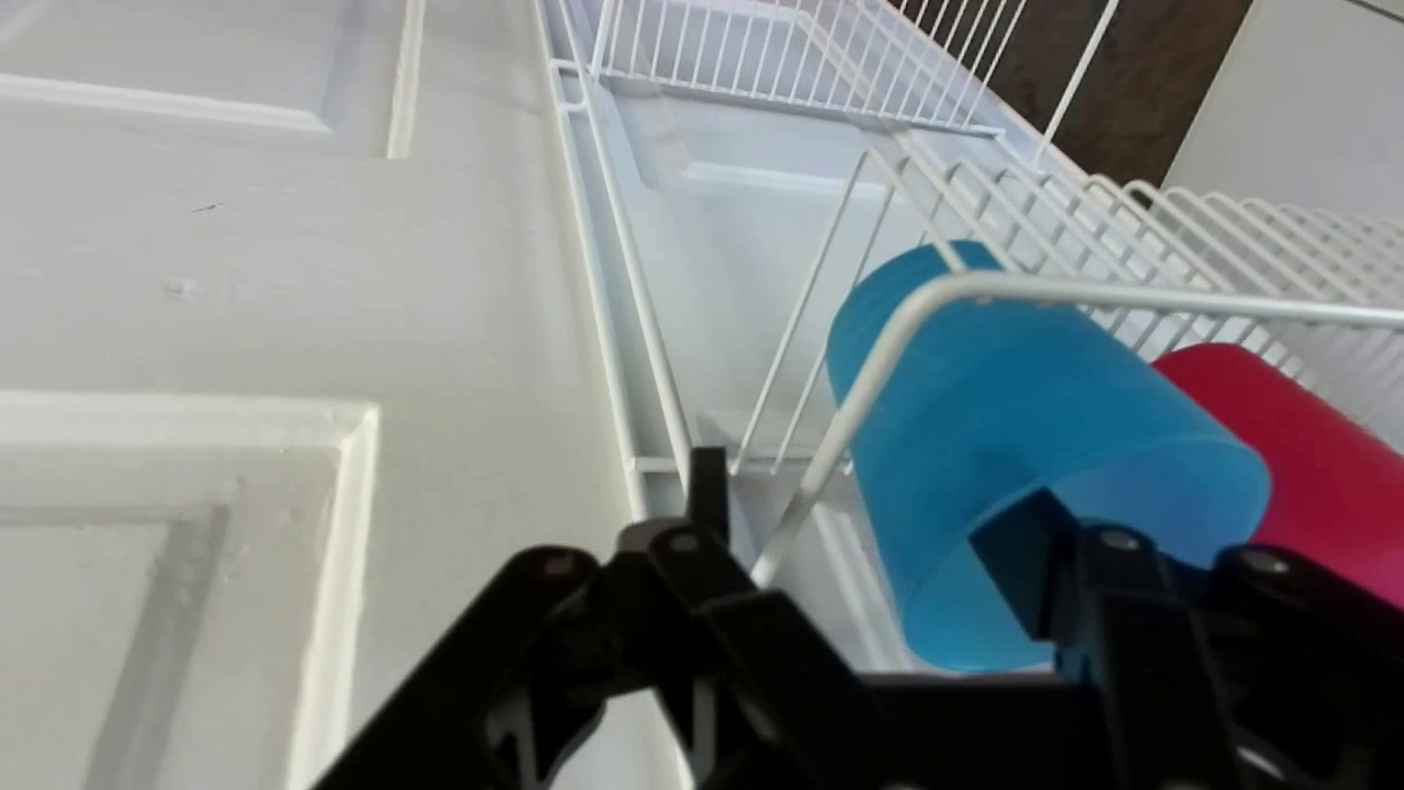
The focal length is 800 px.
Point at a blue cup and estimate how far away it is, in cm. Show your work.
Pixel: (1021, 407)
Edge pixels: (881, 552), (1167, 381)
Apparent size = √((1167 - 881)² + (552 - 381)²) = 333 px
Real size ≈ 6.4 cm
Distance = focal length × real size / apparent size = 800 × 6.4 / 333 = 15.4 cm
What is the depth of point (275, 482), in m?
0.224
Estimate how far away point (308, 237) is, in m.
0.307
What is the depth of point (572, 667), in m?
0.112
